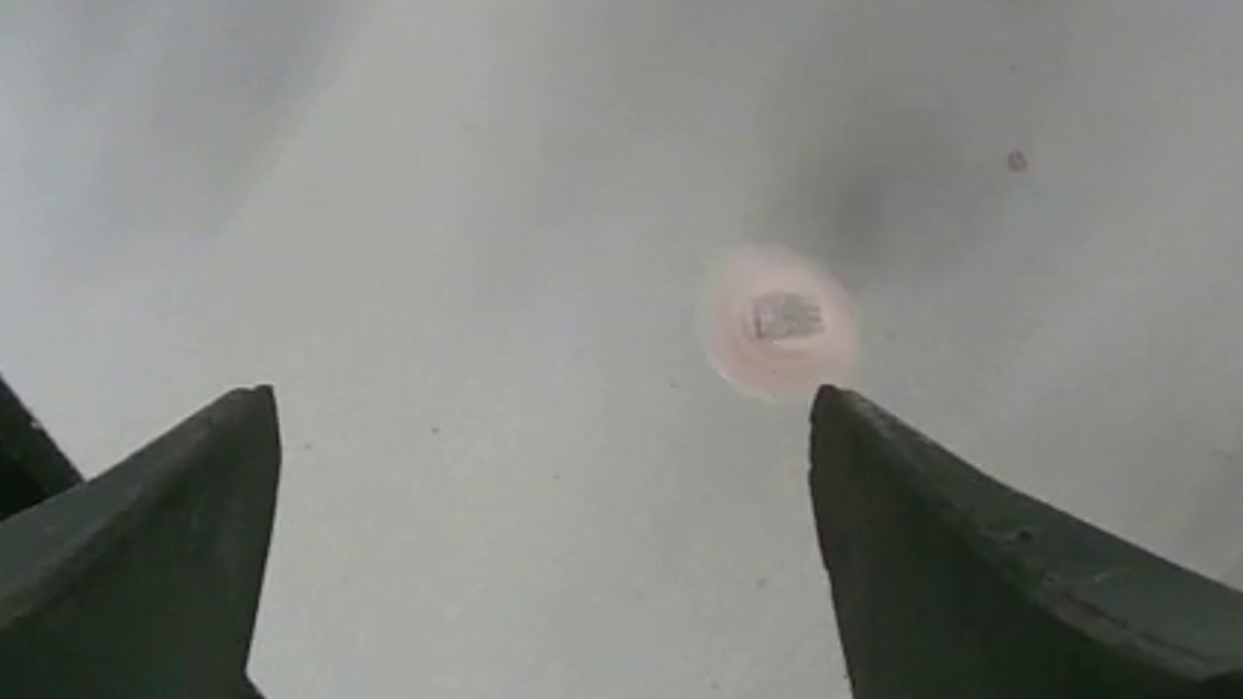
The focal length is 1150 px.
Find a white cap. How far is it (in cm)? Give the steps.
Location: (777, 318)
Opposite edges: (700, 324), (856, 324)
Apparent span = 856 - 700 = 156 px
True span: about 3.7 cm
Depth = focal length * true span / apparent span = 1150 * 3.7 / 156 = 27.3 cm
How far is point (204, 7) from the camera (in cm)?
33.5
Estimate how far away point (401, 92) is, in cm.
31.1
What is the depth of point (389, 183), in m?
0.313
